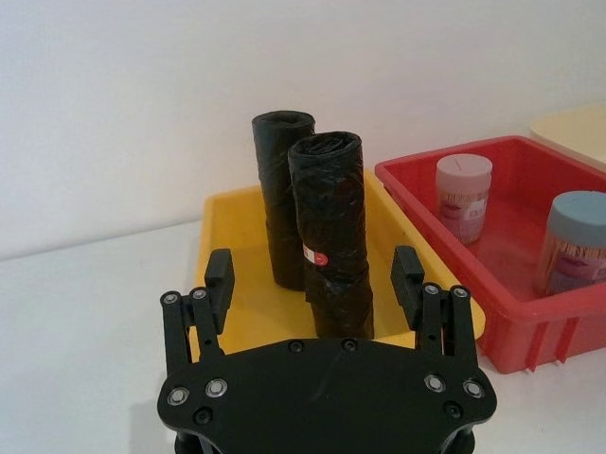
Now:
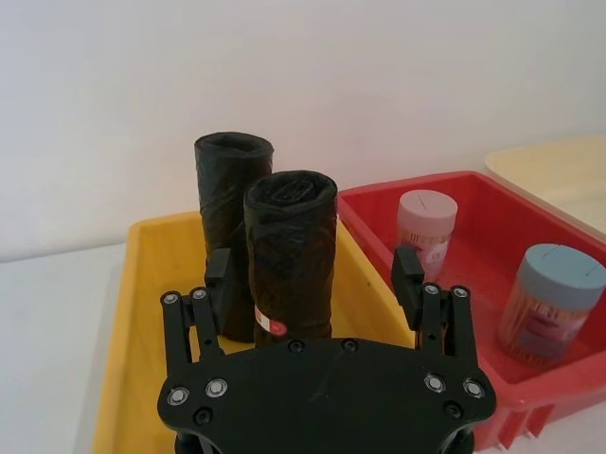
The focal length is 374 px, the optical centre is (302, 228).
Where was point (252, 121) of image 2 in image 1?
[301, 104]
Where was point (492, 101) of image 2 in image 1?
[539, 64]
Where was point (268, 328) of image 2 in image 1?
[313, 260]
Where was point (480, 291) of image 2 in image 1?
[522, 247]
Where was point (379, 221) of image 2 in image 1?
[422, 188]
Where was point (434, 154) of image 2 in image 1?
[478, 123]
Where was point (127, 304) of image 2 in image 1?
[205, 254]
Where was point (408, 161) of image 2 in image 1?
[452, 131]
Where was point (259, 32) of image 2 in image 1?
[303, 25]
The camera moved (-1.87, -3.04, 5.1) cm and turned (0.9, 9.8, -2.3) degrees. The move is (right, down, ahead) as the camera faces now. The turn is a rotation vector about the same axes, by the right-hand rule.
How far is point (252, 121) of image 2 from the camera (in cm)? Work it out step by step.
In image 1: (301, 104)
Lens distortion: small
Without the rotation = (301, 104) rotated by (-0.9, -9.8, 2.3) degrees = (242, 108)
Disparity in y = 108 - 121 = -13 px
Pixels from centre = 108 - 228 = -120 px
Depth = (focal length × move down - pixels from centre × move ahead) / disparity = (374 × (-3.04) - (-120) × 5.1) / (-13) = (-1136.96 - (-612)) / (-13) = -524.96 / (-13) = 40.4 cm
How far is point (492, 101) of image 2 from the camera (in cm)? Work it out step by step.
In image 1: (539, 64)
Lens distortion: small
Without the rotation = (539, 64) rotated by (-0.9, -9.8, 2.3) degrees = (462, 92)
Disparity in x = 462 - 492 = -30 px
Pixels from centre = 462 - 302 = 160 px
Depth = (focal length × move right - pixels from centre × move ahead) / disparity = (374 × (-1.87) - 160 × 5.1) / (-30) = (-699.38 - 816) / (-30) = -1515.38 / (-30) = 50.5 cm
